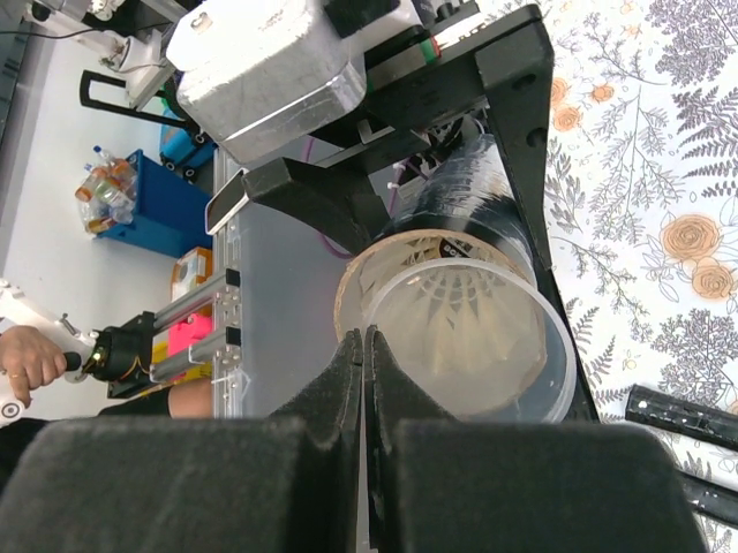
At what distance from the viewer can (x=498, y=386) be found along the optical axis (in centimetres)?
16.6

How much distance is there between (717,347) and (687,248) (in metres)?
0.083

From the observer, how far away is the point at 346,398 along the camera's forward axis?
0.089 m

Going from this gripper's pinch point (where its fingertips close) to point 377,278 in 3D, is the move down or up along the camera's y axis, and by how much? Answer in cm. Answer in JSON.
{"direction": "up", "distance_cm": 2.0}

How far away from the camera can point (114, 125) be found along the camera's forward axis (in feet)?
7.955

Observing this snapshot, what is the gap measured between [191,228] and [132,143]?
674mm

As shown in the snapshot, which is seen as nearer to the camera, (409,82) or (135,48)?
(409,82)

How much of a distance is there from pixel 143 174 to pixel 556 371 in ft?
7.695

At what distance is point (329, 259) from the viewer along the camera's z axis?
659mm

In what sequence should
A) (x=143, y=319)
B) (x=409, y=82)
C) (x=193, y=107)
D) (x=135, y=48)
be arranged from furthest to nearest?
(x=135, y=48), (x=143, y=319), (x=409, y=82), (x=193, y=107)

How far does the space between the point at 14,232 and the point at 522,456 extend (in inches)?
96.13

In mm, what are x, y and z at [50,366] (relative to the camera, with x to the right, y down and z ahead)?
(-561, 150, 788)

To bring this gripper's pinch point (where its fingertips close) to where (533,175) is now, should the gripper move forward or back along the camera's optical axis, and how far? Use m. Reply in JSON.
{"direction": "forward", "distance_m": 0.036}

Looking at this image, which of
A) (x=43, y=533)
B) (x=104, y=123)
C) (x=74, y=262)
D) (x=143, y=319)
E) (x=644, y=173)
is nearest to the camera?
(x=43, y=533)

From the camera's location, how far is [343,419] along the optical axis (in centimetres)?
7.7

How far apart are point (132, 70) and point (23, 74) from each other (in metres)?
1.458

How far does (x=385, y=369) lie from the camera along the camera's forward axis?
0.348 feet

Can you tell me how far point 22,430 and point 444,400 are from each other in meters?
0.924

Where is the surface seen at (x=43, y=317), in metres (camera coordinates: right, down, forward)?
(-0.623, 0.069, 0.856)

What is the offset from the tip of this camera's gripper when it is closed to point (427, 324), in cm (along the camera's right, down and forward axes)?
(2.3, -0.3, 2.0)

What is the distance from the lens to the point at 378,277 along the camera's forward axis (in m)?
0.165

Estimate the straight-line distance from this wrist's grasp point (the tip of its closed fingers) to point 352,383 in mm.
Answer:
52

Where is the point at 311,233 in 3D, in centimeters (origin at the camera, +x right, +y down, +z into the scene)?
(-8.9, -7.4, 69.9)

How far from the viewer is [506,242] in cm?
16.1

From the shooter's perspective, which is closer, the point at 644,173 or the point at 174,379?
the point at 644,173

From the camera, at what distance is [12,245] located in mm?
1898

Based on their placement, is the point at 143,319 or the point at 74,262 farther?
the point at 74,262
